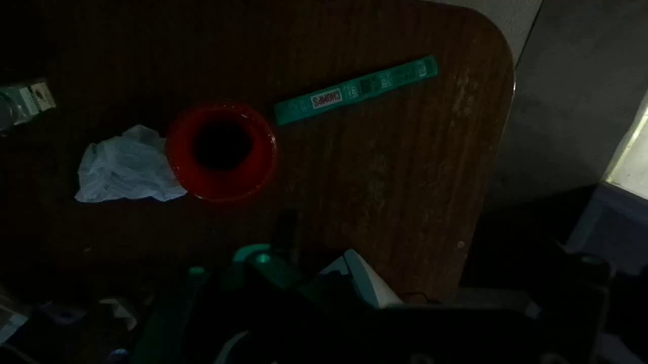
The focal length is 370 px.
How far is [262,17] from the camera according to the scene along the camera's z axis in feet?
1.634

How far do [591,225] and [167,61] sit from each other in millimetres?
1946

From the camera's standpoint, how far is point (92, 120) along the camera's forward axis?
50.2 cm

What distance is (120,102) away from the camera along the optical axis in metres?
0.501

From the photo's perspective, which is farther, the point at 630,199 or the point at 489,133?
the point at 630,199

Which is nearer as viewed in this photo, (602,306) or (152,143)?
(602,306)

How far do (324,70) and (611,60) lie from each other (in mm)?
1558

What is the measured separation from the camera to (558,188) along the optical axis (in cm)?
174.7

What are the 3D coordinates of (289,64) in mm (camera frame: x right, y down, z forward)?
(-53, -169, 529)

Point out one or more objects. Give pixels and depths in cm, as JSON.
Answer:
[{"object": "green stick packet", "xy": [357, 89], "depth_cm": 55.3}, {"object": "crumpled white plastic bag", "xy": [126, 166], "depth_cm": 52.1}, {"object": "table", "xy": [405, 166], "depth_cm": 63.9}, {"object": "red bowl", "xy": [220, 151], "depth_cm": 55.7}]

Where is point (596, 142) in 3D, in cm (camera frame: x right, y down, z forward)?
(121.0, -18.5, 167.0)

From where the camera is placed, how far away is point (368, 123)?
23.31 inches

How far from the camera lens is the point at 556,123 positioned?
1.604 meters

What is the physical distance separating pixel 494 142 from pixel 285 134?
1.216 feet

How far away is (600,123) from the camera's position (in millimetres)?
1631

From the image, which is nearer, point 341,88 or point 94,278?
point 341,88

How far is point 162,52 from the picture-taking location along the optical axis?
0.488 metres

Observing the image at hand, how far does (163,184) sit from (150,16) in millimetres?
225
